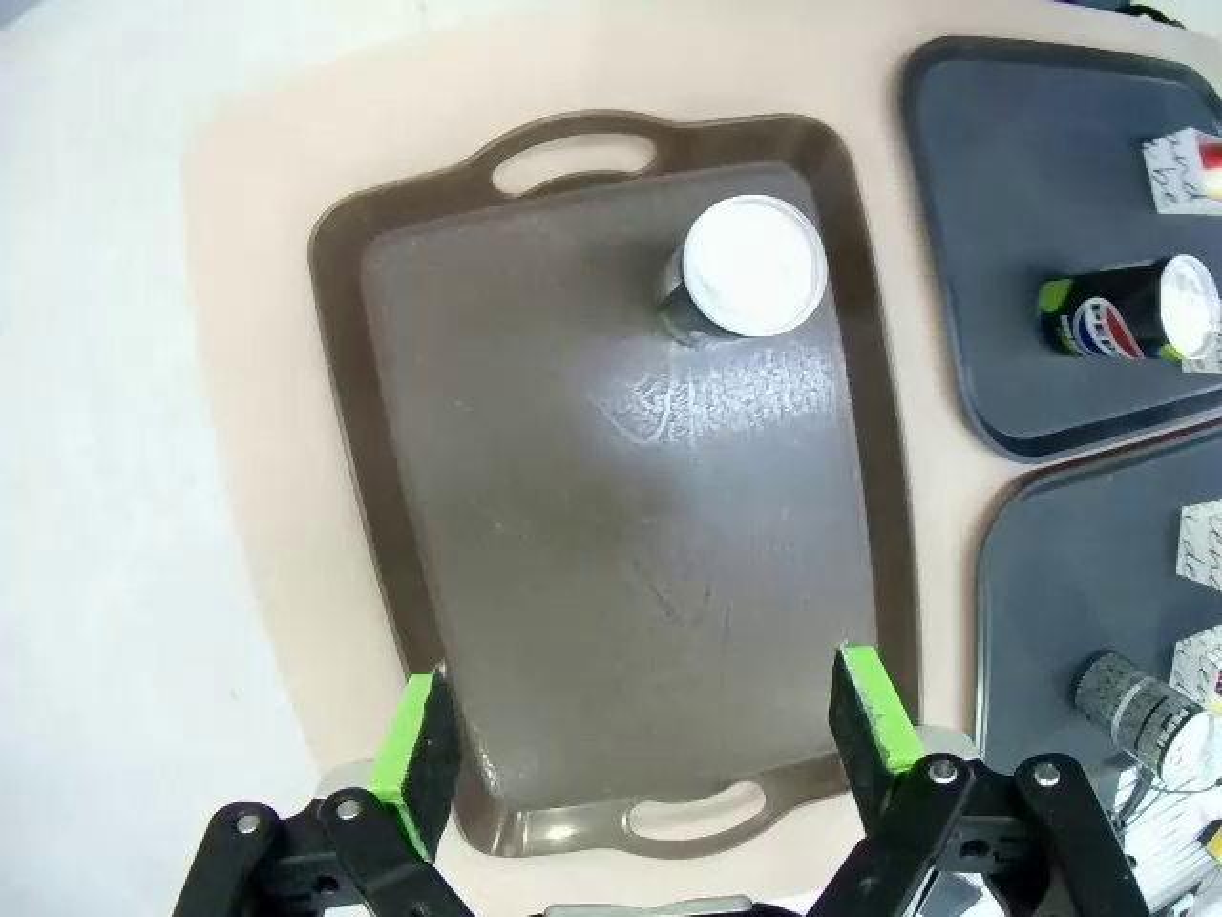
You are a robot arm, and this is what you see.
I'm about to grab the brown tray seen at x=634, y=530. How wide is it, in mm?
My estimate is 287 millimeters.
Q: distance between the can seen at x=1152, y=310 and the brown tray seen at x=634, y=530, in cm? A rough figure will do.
Roughly 30 centimeters in a straight line.
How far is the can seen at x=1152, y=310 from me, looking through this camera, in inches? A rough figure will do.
10 inches, roughly.
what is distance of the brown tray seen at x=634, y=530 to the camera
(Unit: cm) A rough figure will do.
Estimated at 37 centimeters.
